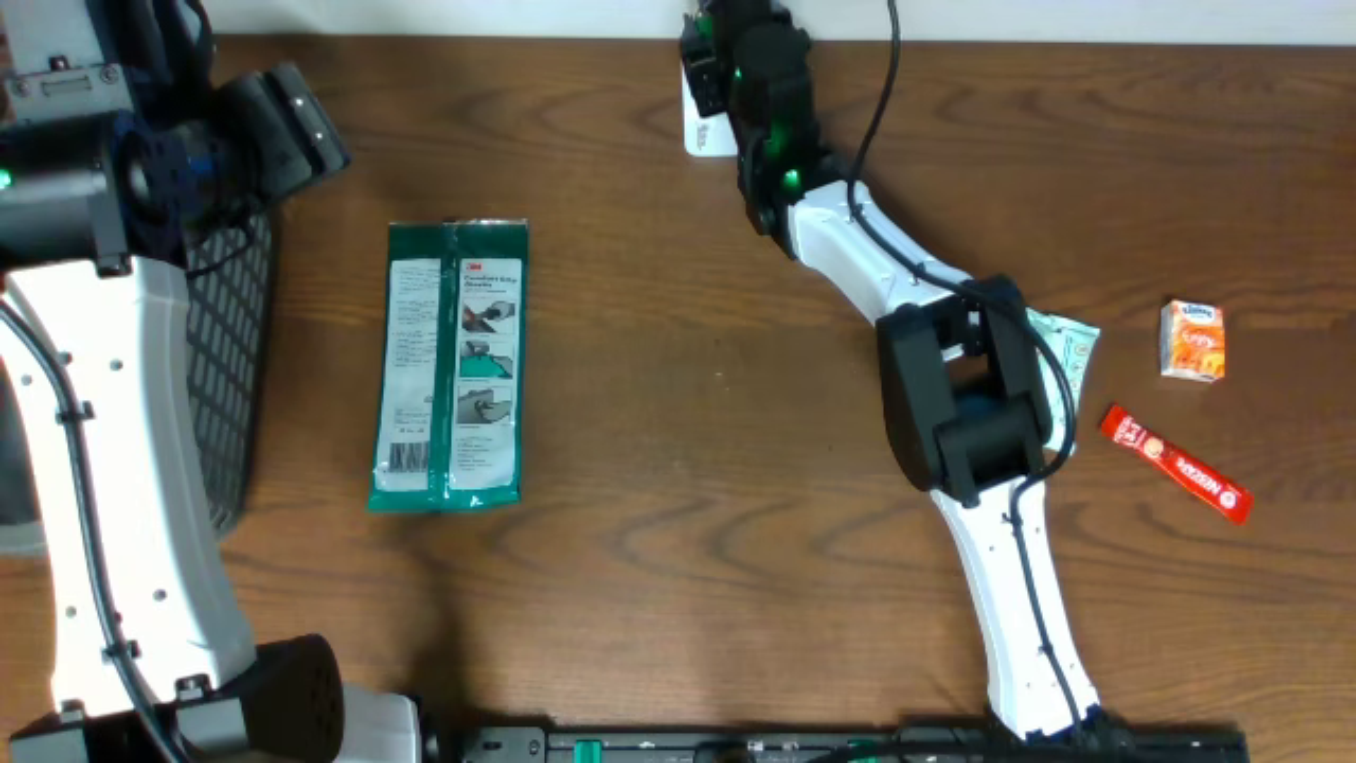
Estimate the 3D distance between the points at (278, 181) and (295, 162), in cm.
1.5
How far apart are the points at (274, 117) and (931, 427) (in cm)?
43.2
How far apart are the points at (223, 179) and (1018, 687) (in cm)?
59.6
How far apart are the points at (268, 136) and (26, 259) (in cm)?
19.5
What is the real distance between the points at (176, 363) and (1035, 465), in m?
0.503
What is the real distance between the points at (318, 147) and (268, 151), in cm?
3.0
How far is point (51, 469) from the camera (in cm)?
38.0
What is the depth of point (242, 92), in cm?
54.2
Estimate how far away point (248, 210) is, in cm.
56.2
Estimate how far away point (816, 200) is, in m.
0.747
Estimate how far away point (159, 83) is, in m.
0.462
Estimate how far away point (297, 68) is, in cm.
56.4
